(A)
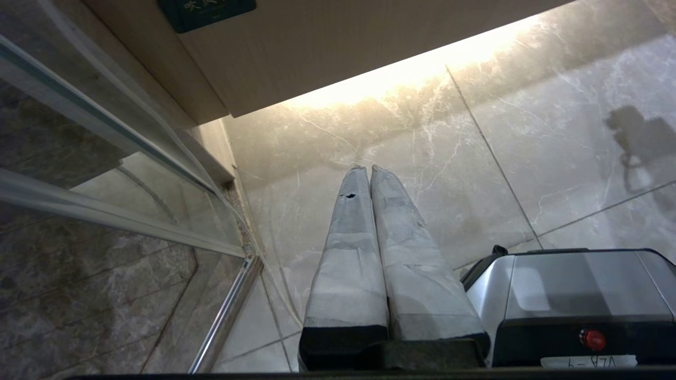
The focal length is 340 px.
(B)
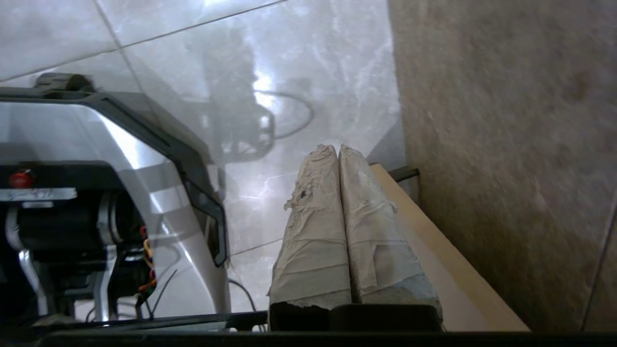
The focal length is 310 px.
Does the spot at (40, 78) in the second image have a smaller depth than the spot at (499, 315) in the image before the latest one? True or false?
False

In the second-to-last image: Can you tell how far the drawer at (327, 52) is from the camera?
Roughly 49.1 cm

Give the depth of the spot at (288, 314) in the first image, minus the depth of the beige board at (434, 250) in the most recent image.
11.0 cm

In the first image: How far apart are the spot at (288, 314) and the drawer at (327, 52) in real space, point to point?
Roughly 44.9 cm

